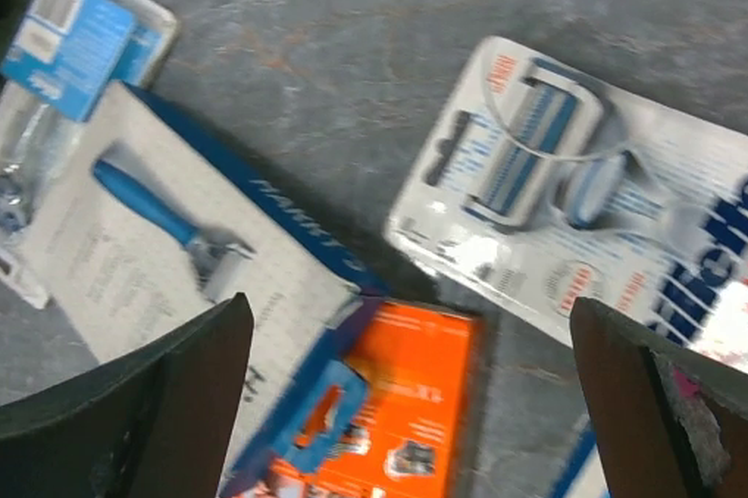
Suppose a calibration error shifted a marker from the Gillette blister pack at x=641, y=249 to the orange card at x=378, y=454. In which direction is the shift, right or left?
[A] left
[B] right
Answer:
[A] left
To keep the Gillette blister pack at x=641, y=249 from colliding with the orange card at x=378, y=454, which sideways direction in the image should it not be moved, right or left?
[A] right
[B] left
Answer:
[B] left
